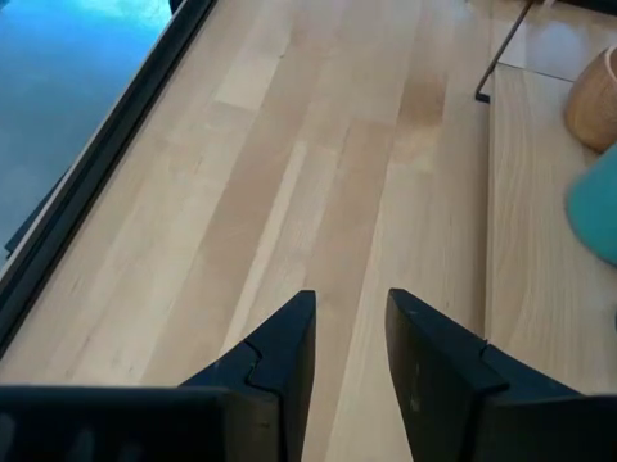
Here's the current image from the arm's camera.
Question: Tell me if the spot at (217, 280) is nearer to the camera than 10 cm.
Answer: no

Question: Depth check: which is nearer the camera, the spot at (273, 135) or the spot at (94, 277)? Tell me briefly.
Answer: Should be the spot at (94, 277).

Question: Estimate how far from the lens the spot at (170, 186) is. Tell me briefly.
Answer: About 37.8 cm.

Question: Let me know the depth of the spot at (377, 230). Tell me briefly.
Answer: About 37.9 cm from the camera.

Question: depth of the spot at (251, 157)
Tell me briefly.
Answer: Its depth is about 40.3 cm.

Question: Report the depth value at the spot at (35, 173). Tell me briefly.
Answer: It's 131.9 cm away.

